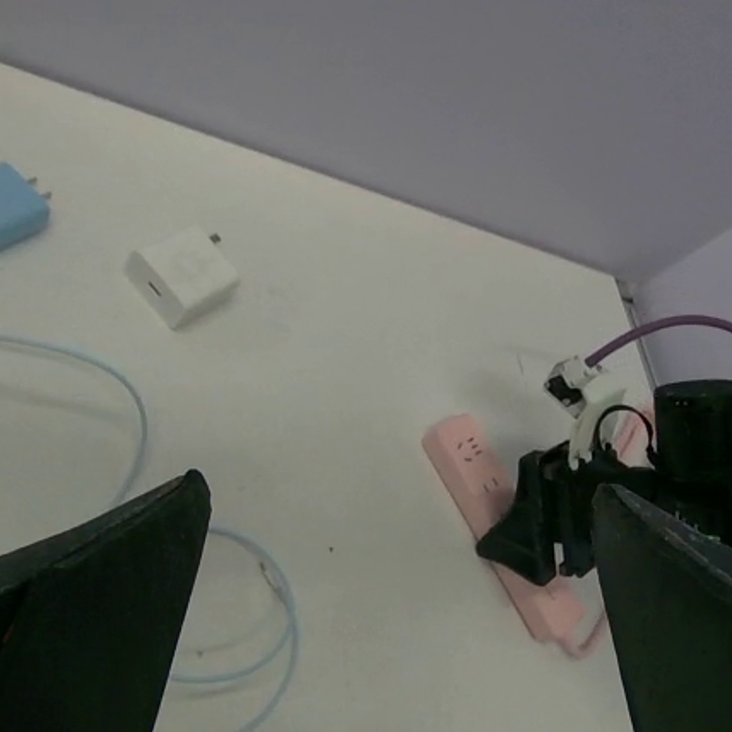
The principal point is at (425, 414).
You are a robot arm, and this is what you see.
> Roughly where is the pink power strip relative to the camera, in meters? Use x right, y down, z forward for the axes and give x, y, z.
(0.026, 0.026, 0.579)
